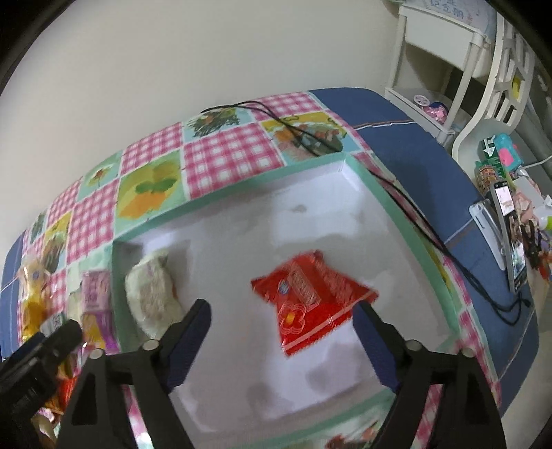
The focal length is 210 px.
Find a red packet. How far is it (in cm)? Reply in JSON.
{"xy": [311, 301], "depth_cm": 13.2}
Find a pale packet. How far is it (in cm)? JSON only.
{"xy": [152, 297], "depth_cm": 16.3}
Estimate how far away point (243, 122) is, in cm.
29.5
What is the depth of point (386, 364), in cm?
6.5
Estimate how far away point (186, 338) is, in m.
0.077
